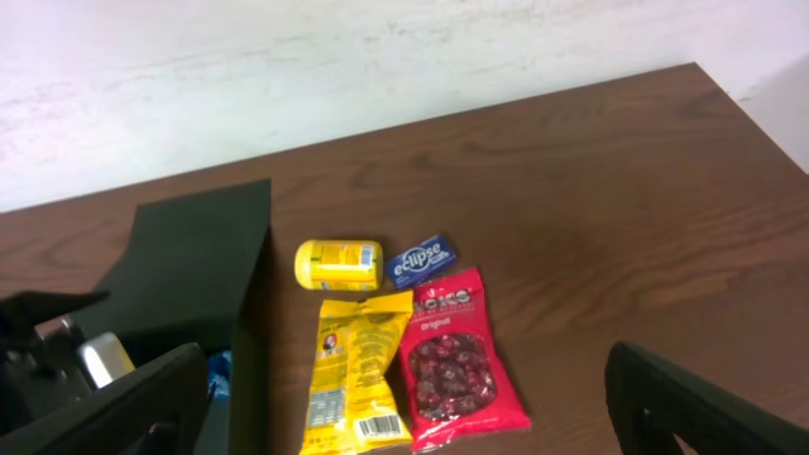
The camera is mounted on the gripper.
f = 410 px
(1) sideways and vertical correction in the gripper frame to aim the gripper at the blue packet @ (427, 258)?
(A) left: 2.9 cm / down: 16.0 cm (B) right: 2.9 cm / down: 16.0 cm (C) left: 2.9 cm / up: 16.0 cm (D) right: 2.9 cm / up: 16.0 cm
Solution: B
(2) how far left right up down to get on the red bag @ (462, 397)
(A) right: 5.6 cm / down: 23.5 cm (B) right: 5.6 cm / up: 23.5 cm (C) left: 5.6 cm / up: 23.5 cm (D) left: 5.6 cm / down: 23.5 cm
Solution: A
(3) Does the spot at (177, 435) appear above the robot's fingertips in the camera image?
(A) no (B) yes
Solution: A
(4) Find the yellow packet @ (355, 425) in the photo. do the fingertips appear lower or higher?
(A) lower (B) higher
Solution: B
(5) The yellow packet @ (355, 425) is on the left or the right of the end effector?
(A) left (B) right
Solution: A
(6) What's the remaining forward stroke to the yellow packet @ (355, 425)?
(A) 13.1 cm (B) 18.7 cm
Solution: B
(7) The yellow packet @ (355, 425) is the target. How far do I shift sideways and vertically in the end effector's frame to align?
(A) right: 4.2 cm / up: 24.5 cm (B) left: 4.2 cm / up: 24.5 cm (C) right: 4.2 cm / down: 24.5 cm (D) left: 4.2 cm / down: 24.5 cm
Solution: D
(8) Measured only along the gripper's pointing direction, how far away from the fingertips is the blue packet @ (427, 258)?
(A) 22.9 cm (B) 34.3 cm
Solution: B
